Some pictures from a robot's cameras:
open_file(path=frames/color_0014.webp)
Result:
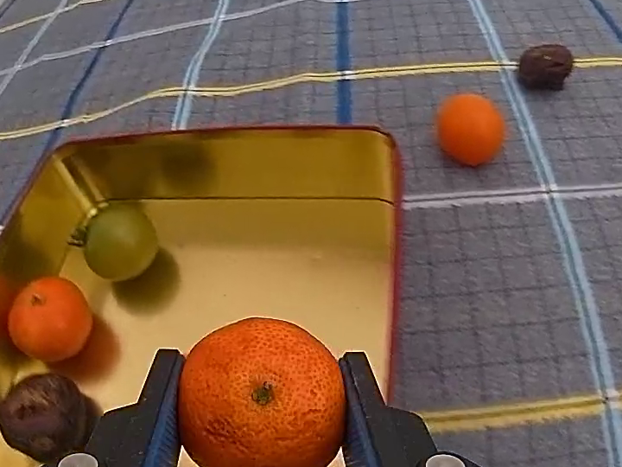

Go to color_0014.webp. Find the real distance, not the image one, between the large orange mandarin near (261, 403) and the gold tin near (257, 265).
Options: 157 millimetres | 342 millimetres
157 millimetres
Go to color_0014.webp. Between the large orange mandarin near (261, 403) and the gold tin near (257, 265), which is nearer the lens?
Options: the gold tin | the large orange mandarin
the large orange mandarin
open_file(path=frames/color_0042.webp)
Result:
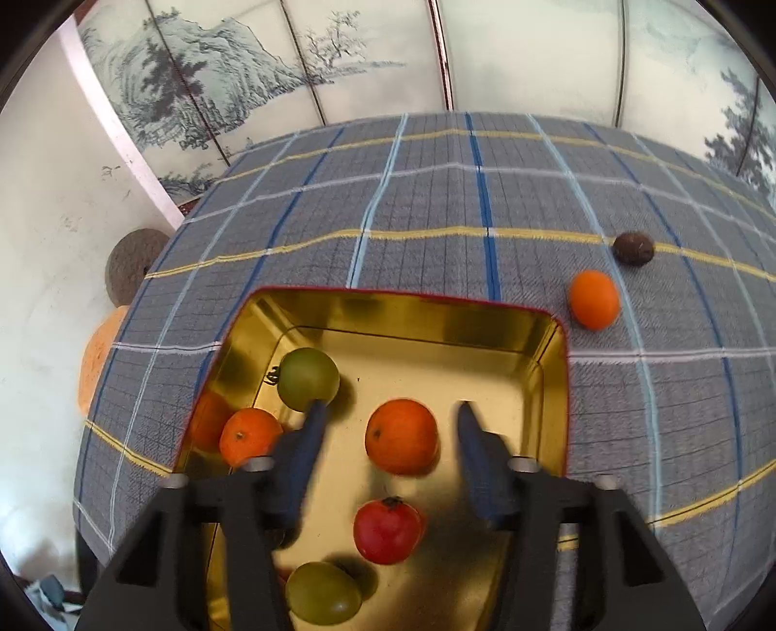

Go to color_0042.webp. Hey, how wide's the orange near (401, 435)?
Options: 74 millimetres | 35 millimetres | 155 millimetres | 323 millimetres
35 millimetres
